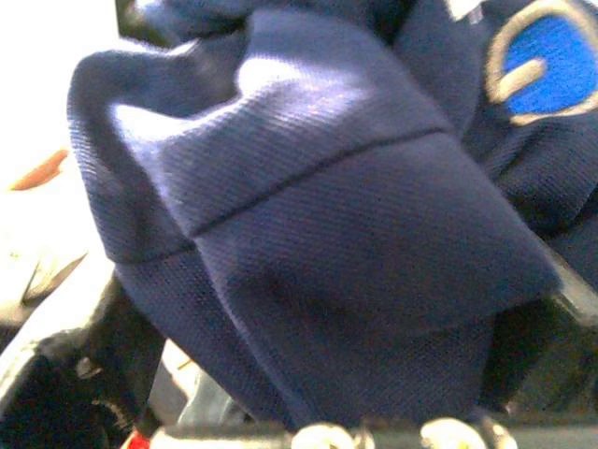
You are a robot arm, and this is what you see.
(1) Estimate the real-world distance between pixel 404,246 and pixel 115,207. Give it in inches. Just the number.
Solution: 1.8
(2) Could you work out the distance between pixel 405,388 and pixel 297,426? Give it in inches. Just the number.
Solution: 0.8
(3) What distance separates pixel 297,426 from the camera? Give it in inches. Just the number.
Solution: 2.5
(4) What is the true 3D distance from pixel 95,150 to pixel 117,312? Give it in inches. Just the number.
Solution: 1.1
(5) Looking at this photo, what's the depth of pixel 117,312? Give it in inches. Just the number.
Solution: 2.4
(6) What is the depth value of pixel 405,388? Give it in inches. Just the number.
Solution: 2.6
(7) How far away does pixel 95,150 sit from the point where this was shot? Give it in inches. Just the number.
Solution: 2.5
